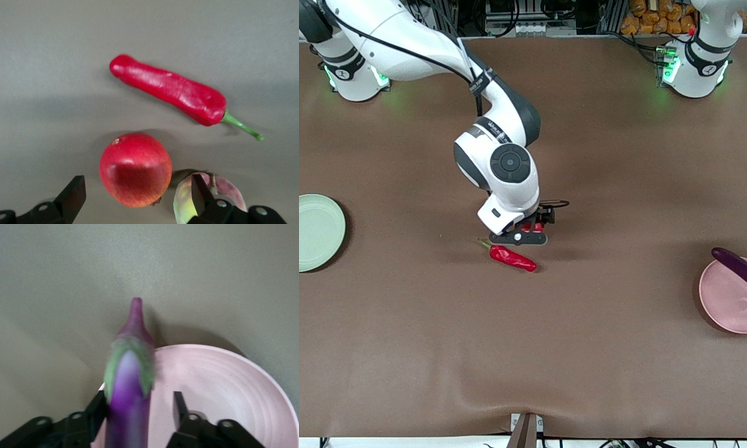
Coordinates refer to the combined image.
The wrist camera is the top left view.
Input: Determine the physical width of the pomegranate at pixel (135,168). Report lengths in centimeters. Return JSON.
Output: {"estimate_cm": 7.3}
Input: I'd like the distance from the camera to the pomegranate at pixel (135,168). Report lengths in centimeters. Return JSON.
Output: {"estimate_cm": 16.6}
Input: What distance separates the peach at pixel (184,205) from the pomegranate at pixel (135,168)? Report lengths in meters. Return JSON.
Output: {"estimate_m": 0.070}
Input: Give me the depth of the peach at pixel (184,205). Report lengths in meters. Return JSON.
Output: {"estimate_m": 0.188}
